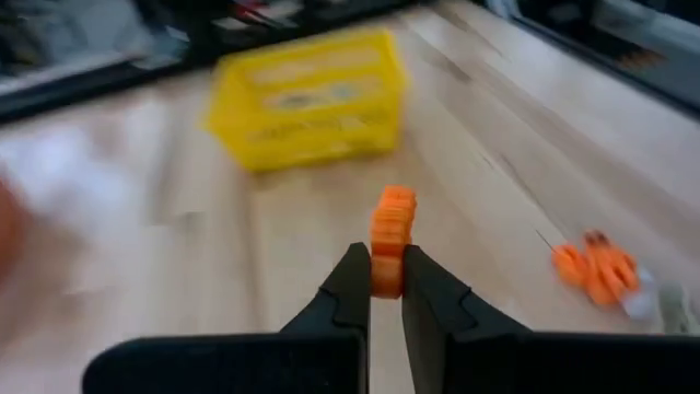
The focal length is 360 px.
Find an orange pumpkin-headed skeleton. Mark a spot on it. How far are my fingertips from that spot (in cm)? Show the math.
Where the fingertips would meet: pixel (386, 262), depth ≈ 11.0 cm
Orange pumpkin-headed skeleton: pixel (598, 269), depth ≈ 16.8 cm
Ahead = object depth - fingertip depth = 16.8 - 11.0 = 5.8 cm
Right of the fingertips ≈ 10.7 cm
Down from the fingertips ≈ 1.4 cm
Straight-line distance = √(ahead² + right² + down²) = √(5.8² + 10.7² + 1.4²) = 12.3 cm
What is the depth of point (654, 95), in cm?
27.3
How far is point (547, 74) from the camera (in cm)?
31.9
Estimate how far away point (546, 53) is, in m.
0.34
